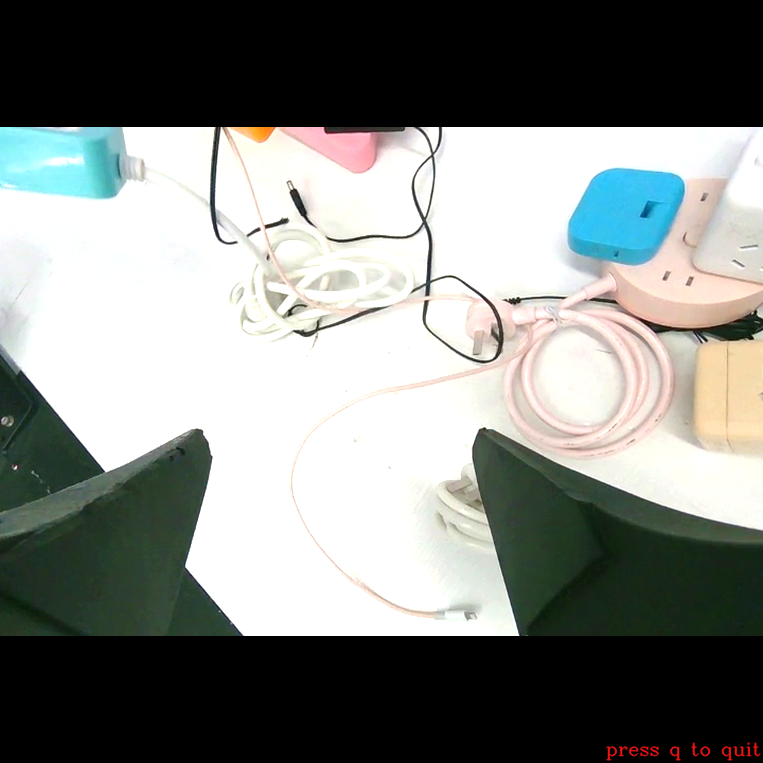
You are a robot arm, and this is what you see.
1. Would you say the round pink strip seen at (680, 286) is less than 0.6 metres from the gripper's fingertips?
yes
